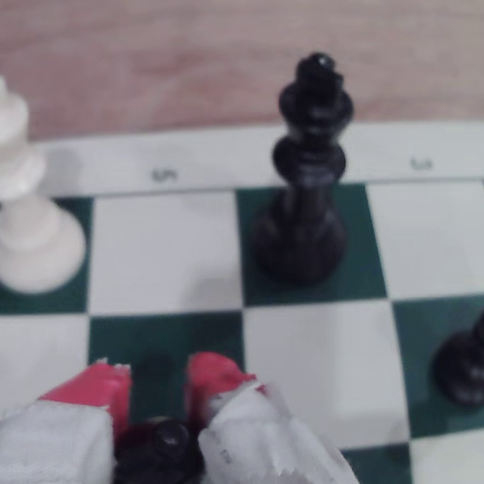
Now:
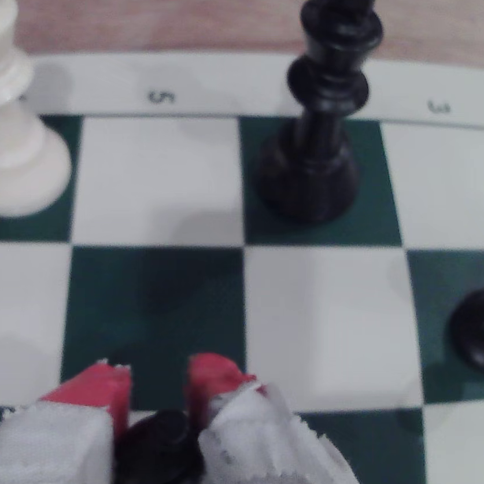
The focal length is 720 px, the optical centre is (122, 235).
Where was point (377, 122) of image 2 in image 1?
[363, 184]
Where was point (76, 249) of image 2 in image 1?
[93, 319]
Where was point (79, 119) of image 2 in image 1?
[90, 200]
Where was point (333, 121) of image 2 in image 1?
[316, 192]
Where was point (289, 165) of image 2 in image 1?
[280, 233]
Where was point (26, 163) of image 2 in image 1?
[45, 244]
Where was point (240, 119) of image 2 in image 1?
[236, 192]
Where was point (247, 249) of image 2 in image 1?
[246, 311]
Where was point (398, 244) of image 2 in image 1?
[384, 296]
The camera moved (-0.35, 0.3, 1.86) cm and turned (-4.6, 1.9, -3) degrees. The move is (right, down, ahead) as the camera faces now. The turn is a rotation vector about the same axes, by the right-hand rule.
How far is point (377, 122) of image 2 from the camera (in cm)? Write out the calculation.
Same point in image 1: (363, 184)
Lens distortion: too large to triangulate
Estimated depth ≈ 17.2 cm
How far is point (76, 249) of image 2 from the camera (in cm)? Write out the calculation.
Same point in image 1: (93, 319)
Lens distortion: small
Without the rotation = (93, 319) rotated by (4.6, -1.9, 3) degrees = (66, 259)
Parallax in x = 66 − 76 = -10 px
Pixels from centre = 66 − 122 = -56 px
Depth = (focal length × move right − pixels from centre × move ahead) / parallax = (720 × (-0.35) − (-56) × 1.86) / (-10) = (-252 − (-104.16)) / (-10) = -147.84 / (-10) = 14.8 cm
